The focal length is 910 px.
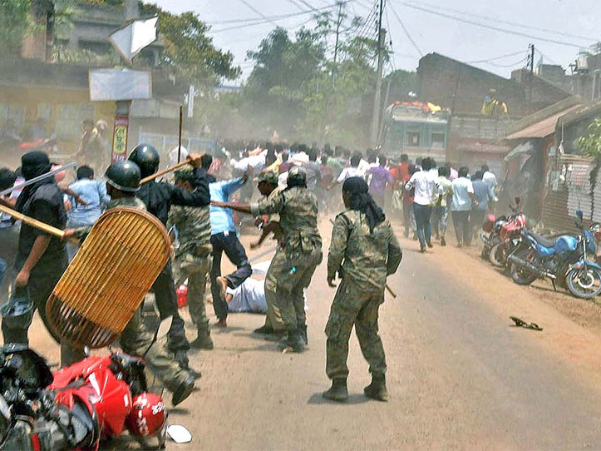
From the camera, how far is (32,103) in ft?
102

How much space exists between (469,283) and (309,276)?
6061 mm

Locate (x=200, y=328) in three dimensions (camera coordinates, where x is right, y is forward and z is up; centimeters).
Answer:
(-89, 815, -92)

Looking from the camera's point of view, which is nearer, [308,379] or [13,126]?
[308,379]

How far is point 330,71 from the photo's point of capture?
6129 centimetres

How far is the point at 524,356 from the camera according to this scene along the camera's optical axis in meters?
8.91

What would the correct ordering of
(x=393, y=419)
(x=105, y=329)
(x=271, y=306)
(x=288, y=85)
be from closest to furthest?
(x=105, y=329)
(x=393, y=419)
(x=271, y=306)
(x=288, y=85)

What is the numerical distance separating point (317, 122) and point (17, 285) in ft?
174

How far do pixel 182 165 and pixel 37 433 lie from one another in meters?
2.88

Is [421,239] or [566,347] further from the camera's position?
[421,239]

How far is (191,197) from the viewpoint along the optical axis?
22.4 ft

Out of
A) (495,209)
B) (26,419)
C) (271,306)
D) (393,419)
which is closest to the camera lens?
(26,419)

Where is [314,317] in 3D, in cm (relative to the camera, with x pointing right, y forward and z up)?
(16, 1023, -103)

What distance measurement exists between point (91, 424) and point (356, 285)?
2.57 meters

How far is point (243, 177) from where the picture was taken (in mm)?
8678

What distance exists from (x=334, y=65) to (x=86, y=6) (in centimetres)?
2092

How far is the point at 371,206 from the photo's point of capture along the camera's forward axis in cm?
681

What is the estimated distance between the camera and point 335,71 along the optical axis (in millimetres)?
60443

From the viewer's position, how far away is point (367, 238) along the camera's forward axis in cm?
678

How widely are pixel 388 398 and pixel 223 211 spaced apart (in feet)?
9.45

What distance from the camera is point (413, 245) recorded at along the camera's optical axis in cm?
1846

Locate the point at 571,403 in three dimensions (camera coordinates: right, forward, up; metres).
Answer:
(2.12, 7.13, -1.40)
